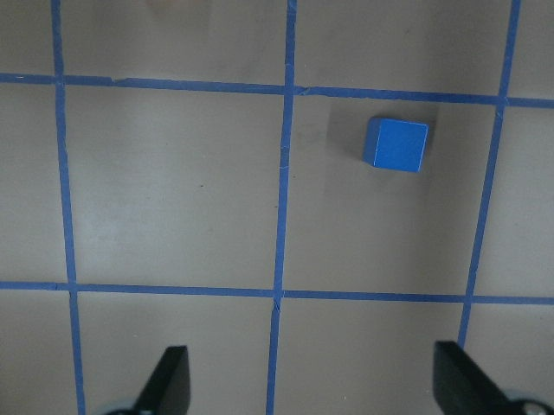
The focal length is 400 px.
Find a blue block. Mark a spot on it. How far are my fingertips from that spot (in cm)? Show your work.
Where the fingertips would meet: pixel (308, 352), depth ~ 16.0 cm
Blue block: pixel (395, 142), depth ~ 40.6 cm
Forward = object depth - fingertip depth = 40.6 - 16.0 = 24.6 cm
Right of the fingertips ~ 10.6 cm
Down from the fingertips ~ -12.4 cm
Distance = sqrt(forward**2 + right**2 + down**2) = sqrt(24.6**2 + 10.6**2 + (-12.4)**2) = 29.5 cm
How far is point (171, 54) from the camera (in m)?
0.43
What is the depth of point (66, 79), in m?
0.43
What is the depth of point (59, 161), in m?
0.45
